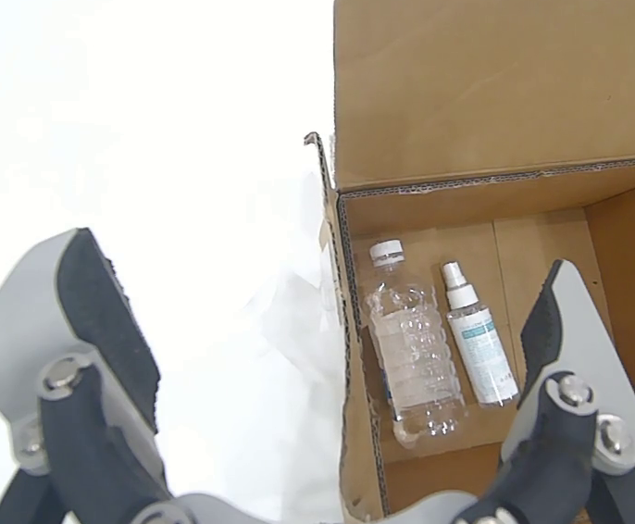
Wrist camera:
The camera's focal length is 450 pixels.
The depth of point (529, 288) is 453 mm.
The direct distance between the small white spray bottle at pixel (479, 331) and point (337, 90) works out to 276 mm.
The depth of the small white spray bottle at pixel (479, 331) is 412 mm.
